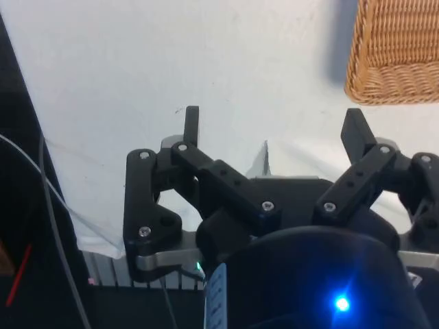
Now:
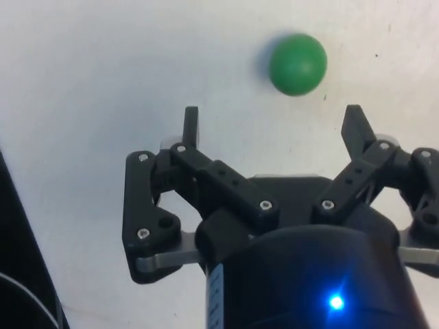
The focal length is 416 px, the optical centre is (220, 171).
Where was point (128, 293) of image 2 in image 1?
[100, 137]
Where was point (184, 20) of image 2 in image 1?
out of view
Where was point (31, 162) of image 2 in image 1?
[19, 10]
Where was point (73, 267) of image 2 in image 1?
[55, 111]
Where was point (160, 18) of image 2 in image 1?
out of view
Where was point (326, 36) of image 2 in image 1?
out of view
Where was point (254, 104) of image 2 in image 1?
out of view
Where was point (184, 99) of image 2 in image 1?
out of view
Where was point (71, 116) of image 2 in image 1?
out of view
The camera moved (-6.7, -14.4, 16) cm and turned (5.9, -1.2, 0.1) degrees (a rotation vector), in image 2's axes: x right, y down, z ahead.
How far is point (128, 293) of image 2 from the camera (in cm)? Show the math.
Match in image 1: (100, 137)
Lens distortion: small
Without the rotation = (100, 137) rotated by (-5.9, 1.2, -0.1) degrees = (110, 180)
Shift in y = 180 - 293 = -113 px
Pixels from centre = 180 - 171 = 9 px
Depth = (focal length · move down - pixels from centre · move ahead) / shift = (416 · (-14.4) - 9 · 16) / (-113) = (-5990.4 - 144) / (-113) = -6134.4 / (-113) = 54.3 cm
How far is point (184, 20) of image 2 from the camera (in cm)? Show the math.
Match in image 1: out of view, so can't triangulate
Depth ≈ 31.6 cm
